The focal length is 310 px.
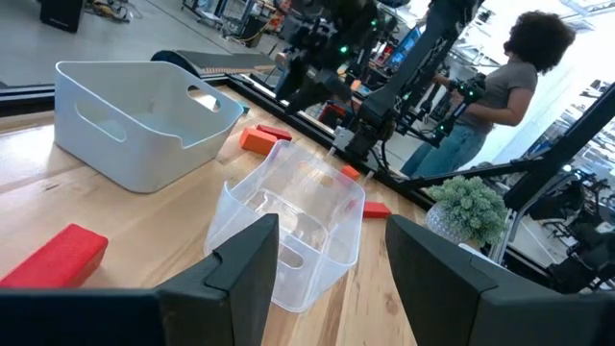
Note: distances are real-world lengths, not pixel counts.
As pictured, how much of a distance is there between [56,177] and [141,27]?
3760mm

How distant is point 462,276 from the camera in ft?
0.215

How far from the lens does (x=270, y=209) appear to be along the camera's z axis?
430 mm

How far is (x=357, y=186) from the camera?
16.98 inches

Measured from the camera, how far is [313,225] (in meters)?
0.451

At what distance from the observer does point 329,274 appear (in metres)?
0.274

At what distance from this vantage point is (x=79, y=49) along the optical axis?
7.748ft

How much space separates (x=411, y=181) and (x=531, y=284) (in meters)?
0.747

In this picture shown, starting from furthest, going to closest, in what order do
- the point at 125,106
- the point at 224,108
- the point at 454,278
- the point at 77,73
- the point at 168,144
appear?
the point at 224,108 → the point at 125,106 → the point at 77,73 → the point at 168,144 → the point at 454,278

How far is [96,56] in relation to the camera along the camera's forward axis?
7.830 feet

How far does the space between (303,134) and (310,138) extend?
0.023 m

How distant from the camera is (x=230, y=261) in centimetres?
7.0

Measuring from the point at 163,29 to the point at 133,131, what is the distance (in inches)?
158.93

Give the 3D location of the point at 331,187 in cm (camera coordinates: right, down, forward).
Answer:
(3.1, 1.7, 45.0)

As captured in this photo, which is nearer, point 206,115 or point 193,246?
point 193,246

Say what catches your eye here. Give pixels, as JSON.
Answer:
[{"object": "clear plastic tray", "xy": [287, 231]}]

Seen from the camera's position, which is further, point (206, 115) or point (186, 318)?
point (206, 115)

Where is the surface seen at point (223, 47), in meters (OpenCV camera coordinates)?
(-1.057, -1.571, 3.789)
